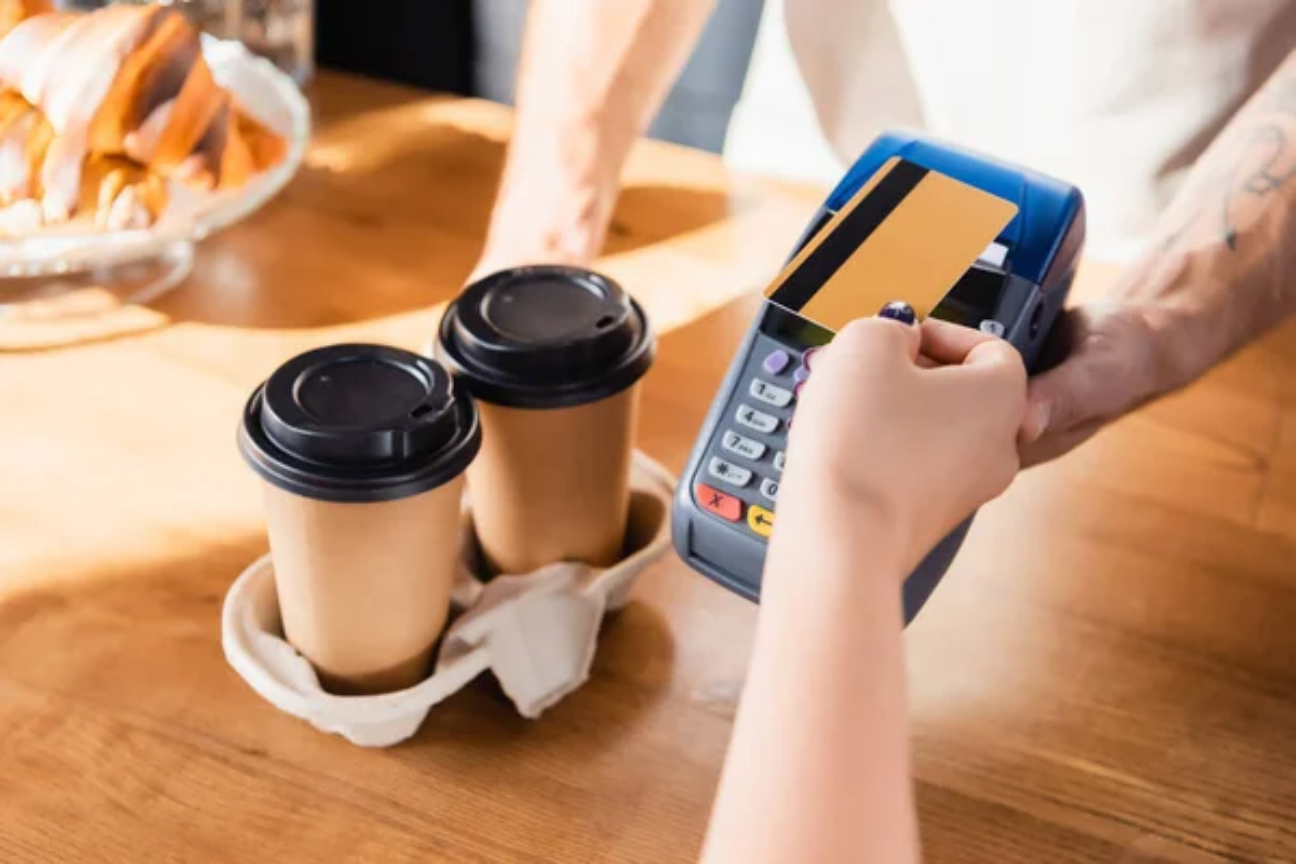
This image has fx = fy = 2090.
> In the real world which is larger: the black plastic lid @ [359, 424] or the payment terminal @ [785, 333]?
Probably the payment terminal.
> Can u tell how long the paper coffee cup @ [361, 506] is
Roughly 13.1 cm at its longest.
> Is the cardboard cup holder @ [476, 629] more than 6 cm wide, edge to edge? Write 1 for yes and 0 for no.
1
